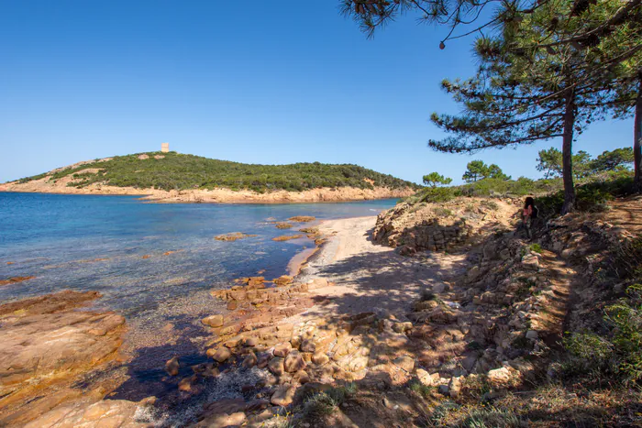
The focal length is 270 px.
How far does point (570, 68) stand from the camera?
686 centimetres

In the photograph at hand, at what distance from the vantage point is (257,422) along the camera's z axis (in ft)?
11.3

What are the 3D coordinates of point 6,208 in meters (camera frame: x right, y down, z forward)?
(-44.83, -0.79, 39.22)

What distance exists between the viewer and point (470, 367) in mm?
4395

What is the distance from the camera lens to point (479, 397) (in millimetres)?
3303

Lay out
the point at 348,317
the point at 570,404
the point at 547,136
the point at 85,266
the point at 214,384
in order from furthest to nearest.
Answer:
the point at 85,266
the point at 547,136
the point at 348,317
the point at 214,384
the point at 570,404

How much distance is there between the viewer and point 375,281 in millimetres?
10125

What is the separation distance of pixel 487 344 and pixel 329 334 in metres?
3.17

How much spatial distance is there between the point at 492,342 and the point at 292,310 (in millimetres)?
5181

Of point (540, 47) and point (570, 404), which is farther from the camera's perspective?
point (540, 47)

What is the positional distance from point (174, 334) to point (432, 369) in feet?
20.7

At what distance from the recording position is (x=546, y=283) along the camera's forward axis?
5625 mm

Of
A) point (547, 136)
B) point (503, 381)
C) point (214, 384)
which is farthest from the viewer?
point (547, 136)

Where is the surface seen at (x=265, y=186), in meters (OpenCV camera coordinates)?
(-13.09, -6.49, 64.81)

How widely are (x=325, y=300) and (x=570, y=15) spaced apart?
842cm

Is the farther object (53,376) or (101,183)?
(101,183)

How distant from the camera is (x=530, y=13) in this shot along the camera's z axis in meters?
4.83

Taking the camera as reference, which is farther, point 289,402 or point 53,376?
point 53,376

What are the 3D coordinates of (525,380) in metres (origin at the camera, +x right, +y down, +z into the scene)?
(2.54, 2.07, 3.40)

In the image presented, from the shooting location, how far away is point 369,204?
59.5m

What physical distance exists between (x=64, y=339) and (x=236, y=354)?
403 cm

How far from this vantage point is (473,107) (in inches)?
360

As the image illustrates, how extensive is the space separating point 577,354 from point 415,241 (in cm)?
1117
